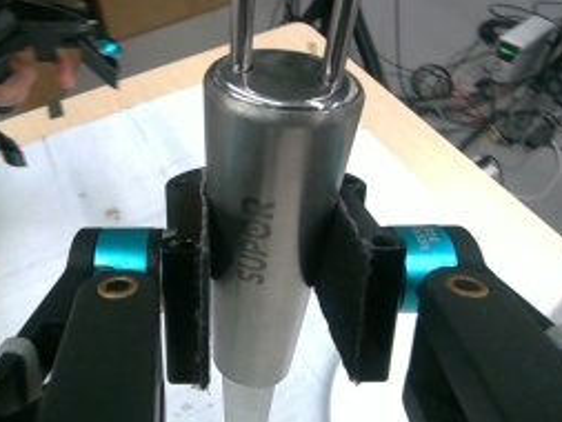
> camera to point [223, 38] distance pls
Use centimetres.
About 195.7 centimetres
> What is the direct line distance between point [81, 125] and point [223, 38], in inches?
About 57.1 inches
